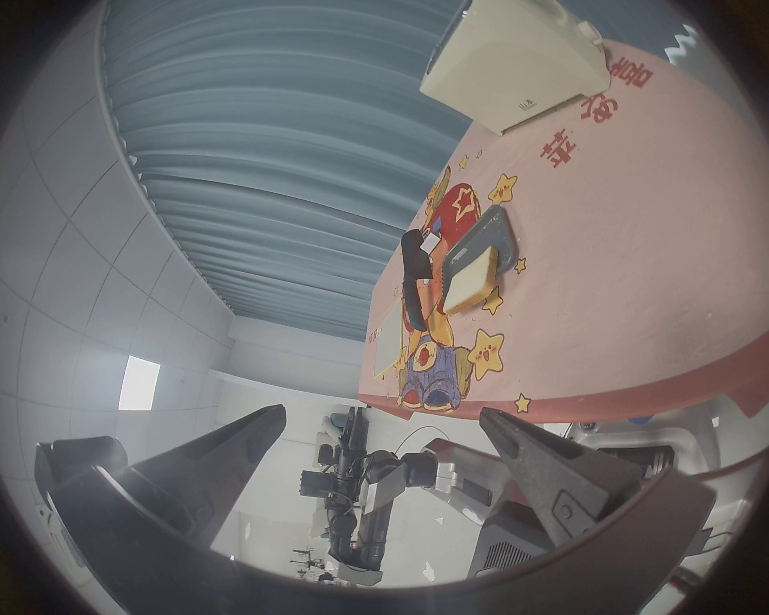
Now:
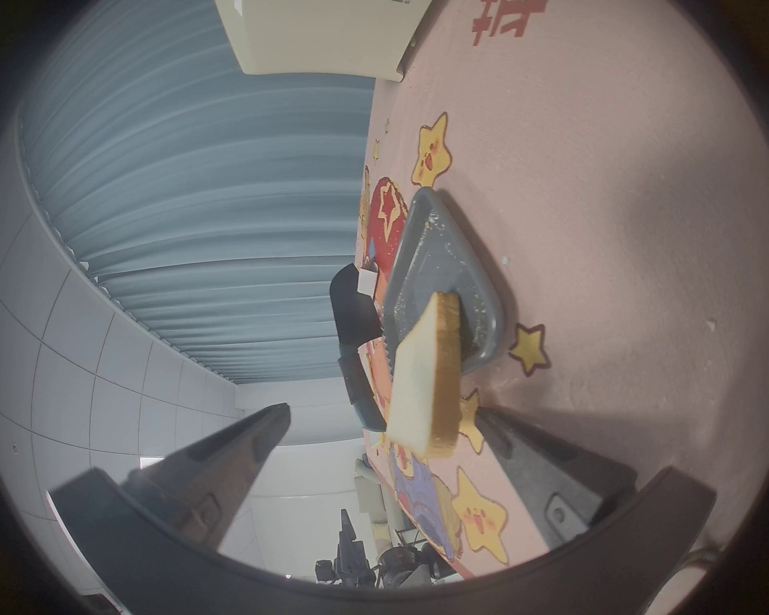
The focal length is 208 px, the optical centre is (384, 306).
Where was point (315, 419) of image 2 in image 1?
[299, 367]
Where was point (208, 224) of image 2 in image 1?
[276, 157]
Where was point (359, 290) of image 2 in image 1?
[422, 247]
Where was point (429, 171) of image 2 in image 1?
[499, 197]
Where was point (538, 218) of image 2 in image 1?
[532, 229]
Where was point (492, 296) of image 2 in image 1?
[512, 248]
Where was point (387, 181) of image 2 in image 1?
[468, 187]
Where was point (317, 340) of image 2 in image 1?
[327, 293]
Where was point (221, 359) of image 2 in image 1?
[230, 285]
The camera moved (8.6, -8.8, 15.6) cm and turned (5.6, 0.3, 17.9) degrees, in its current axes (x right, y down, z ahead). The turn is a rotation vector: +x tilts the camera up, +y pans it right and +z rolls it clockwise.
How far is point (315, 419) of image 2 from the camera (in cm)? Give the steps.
Same point in image 1: (299, 367)
Lens distortion: too large to triangulate
Estimated depth ≈ 343.7 cm
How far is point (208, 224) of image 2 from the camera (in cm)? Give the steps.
Same point in image 1: (276, 157)
Lens distortion: too large to triangulate
Estimated depth ≈ 82.3 cm
